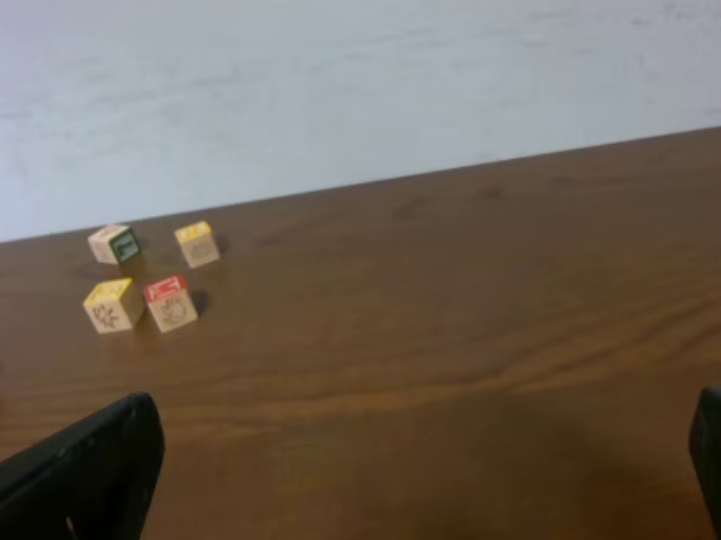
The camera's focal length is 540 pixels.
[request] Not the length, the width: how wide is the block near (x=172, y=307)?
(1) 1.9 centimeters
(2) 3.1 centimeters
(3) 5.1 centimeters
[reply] (2)
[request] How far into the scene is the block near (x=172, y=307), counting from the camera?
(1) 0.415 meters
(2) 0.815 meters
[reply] (1)
